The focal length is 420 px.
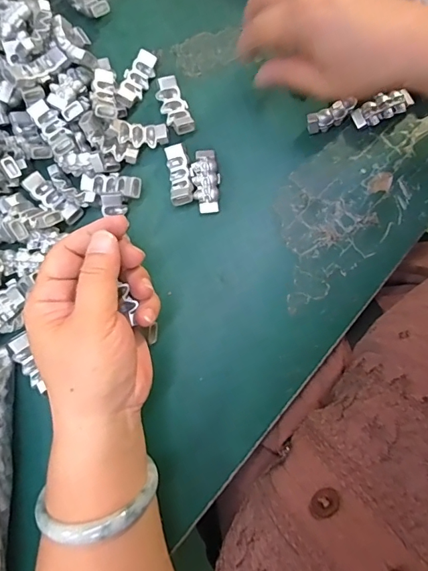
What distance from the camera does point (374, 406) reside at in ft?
0.701

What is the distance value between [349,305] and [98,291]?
18.1 cm

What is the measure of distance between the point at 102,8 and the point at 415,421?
14.18 inches

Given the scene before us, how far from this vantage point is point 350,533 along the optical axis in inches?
7.52

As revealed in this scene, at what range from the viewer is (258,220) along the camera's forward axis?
316mm

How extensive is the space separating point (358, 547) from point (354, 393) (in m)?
0.070

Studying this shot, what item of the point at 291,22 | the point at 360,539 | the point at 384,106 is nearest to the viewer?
the point at 360,539

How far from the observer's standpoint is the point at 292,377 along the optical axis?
12.14 inches

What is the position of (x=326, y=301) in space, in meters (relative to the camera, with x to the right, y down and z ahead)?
(0.084, 0.011, 0.311)

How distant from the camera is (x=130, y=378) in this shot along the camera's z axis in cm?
24.4

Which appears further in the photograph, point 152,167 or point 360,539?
point 152,167

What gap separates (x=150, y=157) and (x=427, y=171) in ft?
0.706

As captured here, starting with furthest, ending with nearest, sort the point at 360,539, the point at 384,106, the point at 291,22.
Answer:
1. the point at 384,106
2. the point at 291,22
3. the point at 360,539

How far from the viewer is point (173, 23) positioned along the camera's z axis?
328 millimetres

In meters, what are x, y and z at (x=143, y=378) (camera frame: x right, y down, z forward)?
(-0.042, 0.055, 0.262)

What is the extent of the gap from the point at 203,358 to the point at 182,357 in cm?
1.5

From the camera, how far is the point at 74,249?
0.830 ft

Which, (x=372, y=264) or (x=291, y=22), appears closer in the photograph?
(x=291, y=22)

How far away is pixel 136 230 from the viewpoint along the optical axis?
1.058ft

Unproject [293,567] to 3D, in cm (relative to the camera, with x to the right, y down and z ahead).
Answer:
(3.4, 11.9, 19.2)

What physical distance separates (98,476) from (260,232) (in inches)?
7.38

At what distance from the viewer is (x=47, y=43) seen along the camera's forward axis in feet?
1.021

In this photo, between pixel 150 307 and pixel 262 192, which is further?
pixel 262 192
